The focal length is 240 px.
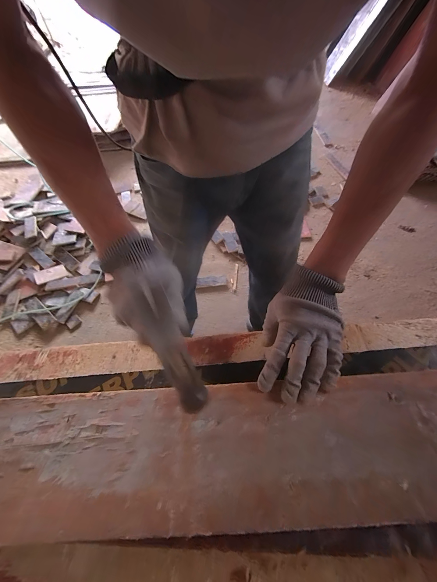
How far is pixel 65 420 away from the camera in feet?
1.036

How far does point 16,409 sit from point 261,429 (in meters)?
0.333

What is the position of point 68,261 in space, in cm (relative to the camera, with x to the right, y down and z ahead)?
(-91.2, -18.1, 144.6)

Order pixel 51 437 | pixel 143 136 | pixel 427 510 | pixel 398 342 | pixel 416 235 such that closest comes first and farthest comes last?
pixel 427 510, pixel 51 437, pixel 143 136, pixel 398 342, pixel 416 235

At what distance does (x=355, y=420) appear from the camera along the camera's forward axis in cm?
29.9

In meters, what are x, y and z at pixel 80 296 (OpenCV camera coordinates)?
(-0.757, 0.033, 1.303)

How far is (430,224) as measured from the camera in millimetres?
1371

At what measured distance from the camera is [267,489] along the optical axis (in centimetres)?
27.0

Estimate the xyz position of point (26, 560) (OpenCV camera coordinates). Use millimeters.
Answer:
(-249, 350, 307)

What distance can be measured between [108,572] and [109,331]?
1003mm

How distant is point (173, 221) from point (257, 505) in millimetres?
458

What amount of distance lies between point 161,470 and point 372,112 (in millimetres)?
2822

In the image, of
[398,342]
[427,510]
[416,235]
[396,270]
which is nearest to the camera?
[427,510]

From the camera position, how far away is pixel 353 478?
272mm

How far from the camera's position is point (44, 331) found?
1.201m

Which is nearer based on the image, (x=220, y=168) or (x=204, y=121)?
(x=204, y=121)

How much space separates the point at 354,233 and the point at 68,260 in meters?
1.579

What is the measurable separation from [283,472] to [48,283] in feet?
4.999

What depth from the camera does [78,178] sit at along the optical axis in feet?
0.945

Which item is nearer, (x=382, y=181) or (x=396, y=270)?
(x=382, y=181)

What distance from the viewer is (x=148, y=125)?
36.3 centimetres

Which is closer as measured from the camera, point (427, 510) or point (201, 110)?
point (427, 510)

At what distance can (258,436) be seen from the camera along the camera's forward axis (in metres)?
0.295
